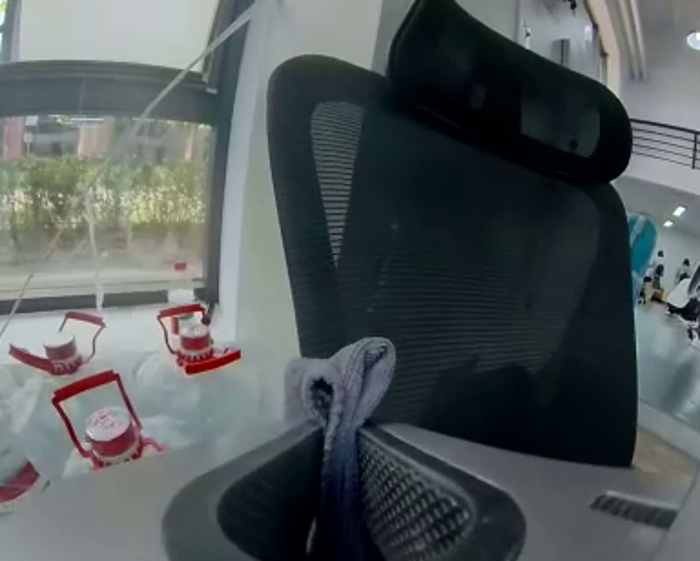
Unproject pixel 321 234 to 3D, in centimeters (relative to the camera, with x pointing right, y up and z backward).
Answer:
(-2.1, 3.5, -20.7)

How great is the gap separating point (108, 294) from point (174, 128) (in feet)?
1.921

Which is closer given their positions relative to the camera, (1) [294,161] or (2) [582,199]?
(1) [294,161]

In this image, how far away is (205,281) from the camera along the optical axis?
35.84 inches

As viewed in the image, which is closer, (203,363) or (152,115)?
(203,363)

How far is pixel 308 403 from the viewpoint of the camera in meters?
0.102

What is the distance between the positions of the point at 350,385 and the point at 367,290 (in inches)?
5.08

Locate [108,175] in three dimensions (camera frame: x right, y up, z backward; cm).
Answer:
(-74.3, 33.2, -65.6)

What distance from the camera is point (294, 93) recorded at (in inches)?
8.02

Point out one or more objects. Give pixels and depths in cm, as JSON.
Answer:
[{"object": "cloth", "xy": [341, 392], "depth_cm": 9.9}]

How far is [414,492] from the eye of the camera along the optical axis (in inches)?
2.74

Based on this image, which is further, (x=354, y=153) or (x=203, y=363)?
(x=203, y=363)

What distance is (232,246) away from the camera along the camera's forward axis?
77.4cm

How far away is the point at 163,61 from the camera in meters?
0.631

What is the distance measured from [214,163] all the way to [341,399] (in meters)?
0.923

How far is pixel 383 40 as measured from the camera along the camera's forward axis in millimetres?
247

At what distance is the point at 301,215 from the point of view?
0.648ft

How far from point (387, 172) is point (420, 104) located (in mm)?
73
